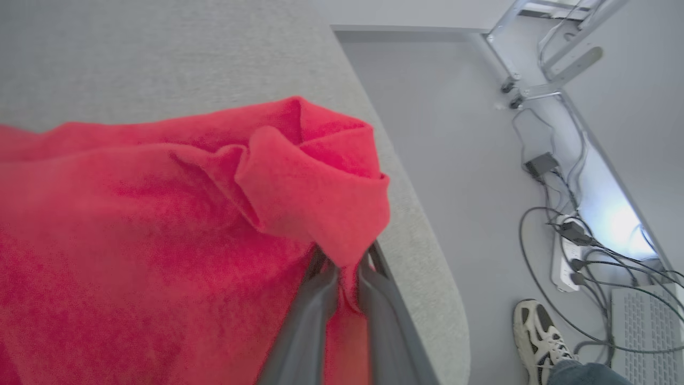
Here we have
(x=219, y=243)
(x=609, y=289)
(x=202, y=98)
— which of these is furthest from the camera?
(x=609, y=289)

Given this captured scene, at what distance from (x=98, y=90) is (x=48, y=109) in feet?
0.108

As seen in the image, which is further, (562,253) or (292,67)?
(562,253)

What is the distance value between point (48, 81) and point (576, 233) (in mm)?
1436

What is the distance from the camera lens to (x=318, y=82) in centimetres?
25.9

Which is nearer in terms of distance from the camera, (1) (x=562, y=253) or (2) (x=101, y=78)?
(2) (x=101, y=78)

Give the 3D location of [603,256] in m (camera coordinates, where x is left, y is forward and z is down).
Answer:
(-1.072, 1.043, 0.272)

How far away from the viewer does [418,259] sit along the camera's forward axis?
21.3 cm

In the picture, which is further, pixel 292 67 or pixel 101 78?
pixel 292 67

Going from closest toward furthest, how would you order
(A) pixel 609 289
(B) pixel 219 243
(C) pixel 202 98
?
(B) pixel 219 243 → (C) pixel 202 98 → (A) pixel 609 289

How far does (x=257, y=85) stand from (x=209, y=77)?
1.56 inches

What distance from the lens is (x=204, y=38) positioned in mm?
244

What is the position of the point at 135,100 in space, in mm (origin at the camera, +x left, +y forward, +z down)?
(152, 193, -67)

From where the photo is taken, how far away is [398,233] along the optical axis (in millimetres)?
217

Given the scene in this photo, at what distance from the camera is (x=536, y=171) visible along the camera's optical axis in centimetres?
109.7

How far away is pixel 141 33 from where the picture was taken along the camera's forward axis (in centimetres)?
22.4

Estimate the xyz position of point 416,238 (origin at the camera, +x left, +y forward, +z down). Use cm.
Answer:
(-6.3, 22.1, 4.0)

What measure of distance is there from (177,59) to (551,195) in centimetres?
133.9

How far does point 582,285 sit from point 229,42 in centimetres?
133.9

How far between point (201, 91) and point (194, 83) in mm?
10

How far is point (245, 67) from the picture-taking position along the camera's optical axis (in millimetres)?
244

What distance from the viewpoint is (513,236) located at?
96.3 cm

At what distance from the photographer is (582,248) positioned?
1.030 meters
